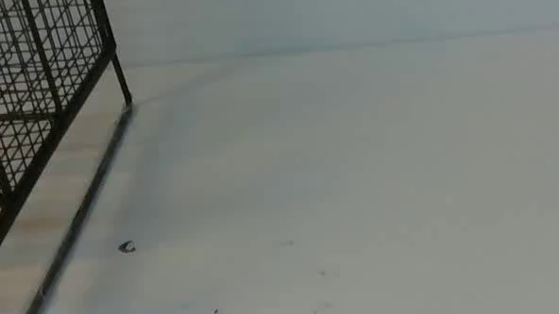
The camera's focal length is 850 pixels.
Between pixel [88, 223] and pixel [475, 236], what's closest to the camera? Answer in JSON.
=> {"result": "pixel [475, 236]"}
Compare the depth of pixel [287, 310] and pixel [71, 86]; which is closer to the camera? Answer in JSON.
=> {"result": "pixel [287, 310]"}
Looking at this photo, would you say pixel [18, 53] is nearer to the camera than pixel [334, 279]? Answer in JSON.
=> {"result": false}
